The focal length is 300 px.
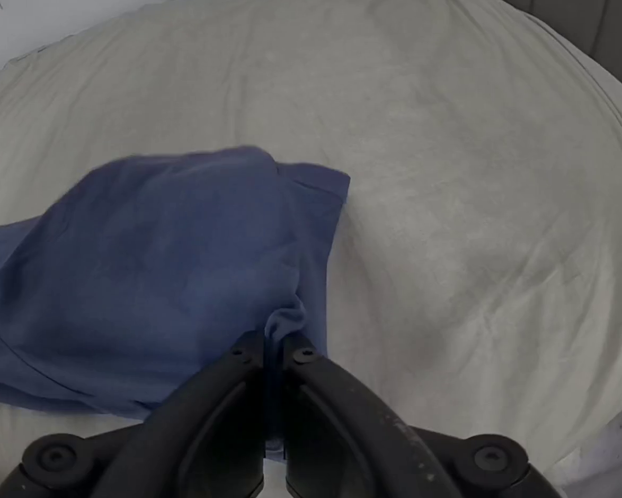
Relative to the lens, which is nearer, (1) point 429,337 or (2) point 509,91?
(1) point 429,337

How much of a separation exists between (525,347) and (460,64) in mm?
303

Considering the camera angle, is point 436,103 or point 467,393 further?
point 436,103

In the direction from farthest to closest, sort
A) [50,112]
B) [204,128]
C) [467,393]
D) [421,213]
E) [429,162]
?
[50,112] > [204,128] > [429,162] > [421,213] > [467,393]

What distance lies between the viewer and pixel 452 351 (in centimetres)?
15.1

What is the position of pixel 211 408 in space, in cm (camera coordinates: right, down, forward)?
(-2.3, 4.0, 6.5)

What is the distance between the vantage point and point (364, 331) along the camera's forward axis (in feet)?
0.524

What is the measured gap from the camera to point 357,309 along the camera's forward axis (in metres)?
0.165

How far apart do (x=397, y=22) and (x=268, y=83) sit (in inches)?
9.81

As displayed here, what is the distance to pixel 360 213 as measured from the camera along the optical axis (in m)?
0.194

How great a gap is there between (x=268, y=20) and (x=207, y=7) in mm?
242

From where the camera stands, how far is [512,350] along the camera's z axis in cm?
14.7

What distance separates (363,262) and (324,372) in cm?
10.2

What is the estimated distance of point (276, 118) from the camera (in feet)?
0.802

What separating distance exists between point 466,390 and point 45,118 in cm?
53.3

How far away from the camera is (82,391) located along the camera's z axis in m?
0.122

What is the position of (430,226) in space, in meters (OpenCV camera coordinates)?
(0.078, -0.013, 0.188)

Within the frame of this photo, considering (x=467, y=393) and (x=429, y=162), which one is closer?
(x=467, y=393)

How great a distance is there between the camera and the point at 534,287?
161mm

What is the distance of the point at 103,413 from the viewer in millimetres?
132

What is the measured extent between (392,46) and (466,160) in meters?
0.198

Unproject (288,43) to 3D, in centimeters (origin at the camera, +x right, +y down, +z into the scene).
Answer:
(-2.4, -25.9, 31.9)

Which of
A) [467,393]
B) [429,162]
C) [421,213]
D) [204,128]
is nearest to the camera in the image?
[467,393]
